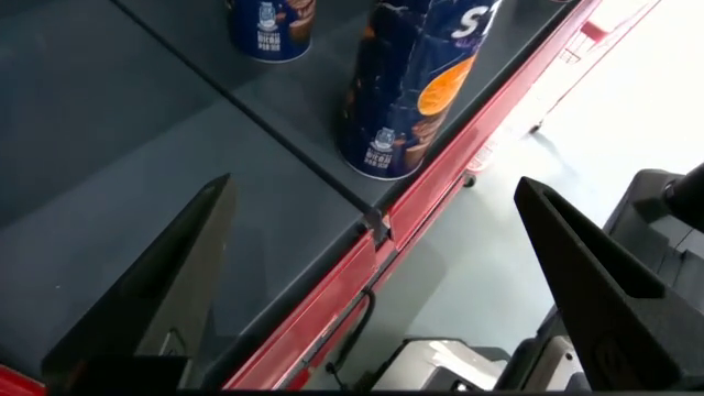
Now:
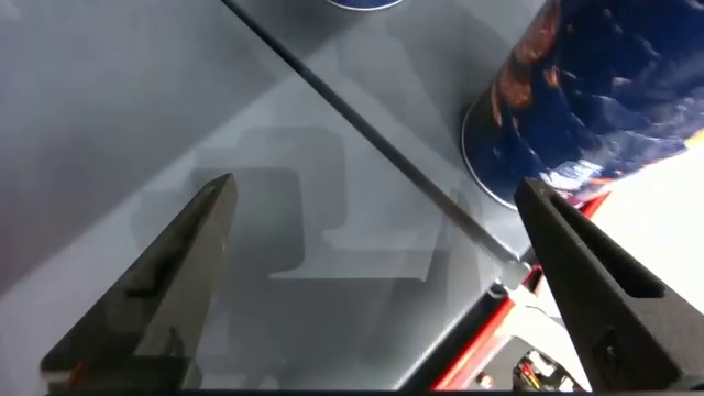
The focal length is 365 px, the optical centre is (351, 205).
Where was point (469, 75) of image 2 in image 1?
[343, 104]
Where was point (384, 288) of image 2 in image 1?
[284, 228]
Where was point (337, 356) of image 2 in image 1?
[250, 269]
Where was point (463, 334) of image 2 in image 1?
[337, 255]
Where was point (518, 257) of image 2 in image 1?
[373, 207]
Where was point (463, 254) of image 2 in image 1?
[340, 210]
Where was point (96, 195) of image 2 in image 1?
[74, 171]
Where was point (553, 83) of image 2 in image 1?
[363, 89]
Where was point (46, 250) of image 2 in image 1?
[33, 206]
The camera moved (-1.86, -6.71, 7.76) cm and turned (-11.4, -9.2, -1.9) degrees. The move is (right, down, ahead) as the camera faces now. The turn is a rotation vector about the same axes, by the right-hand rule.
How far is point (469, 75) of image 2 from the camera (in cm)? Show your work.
In image 1: (343, 104)
Lens distortion: small
Without the rotation = (343, 104) rotated by (11.4, 9.2, 1.9) degrees = (409, 19)
Parallax in x = 409 - 469 = -60 px
Pixels from centre = 409 - 351 = 58 px
Depth = (focal length · move right - pixels from centre · move ahead) / parallax = (365 · (-1.86) - 58 · 7.76) / (-60) = (-678.9 - 450.08) / (-60) = -1128.98 / (-60) = 18.8 cm
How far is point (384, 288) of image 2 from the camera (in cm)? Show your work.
In image 1: (284, 228)
Lens distortion: small
Without the rotation = (284, 228) rotated by (11.4, 9.2, 1.9) degrees = (344, 154)
Parallax in y = 154 - 288 = -134 px
Pixels from centre = 154 - 205 = -51 px
Depth = (focal length · move down - pixels from centre · move ahead) / parallax = (365 · (-6.71) - (-51) · 7.76) / (-134) = (-2449.15 - (-395.76)) / (-134) = -2053.39 / (-134) = 15.3 cm
